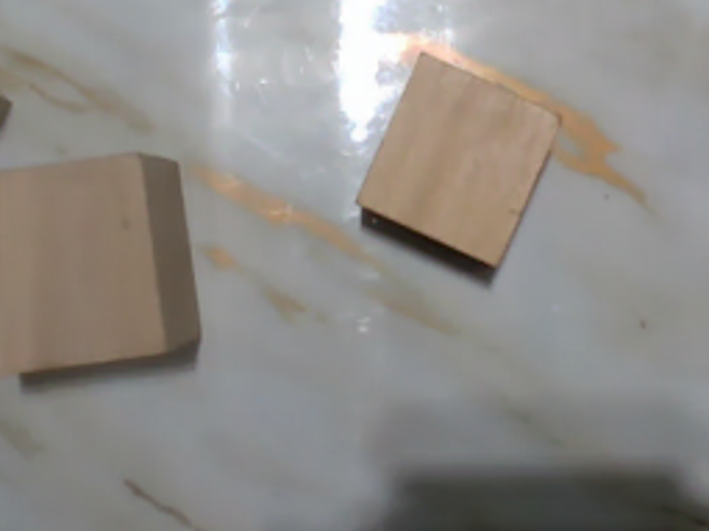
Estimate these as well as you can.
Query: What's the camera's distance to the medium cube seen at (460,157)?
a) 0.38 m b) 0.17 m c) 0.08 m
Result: a
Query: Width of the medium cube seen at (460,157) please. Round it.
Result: 0.05 m
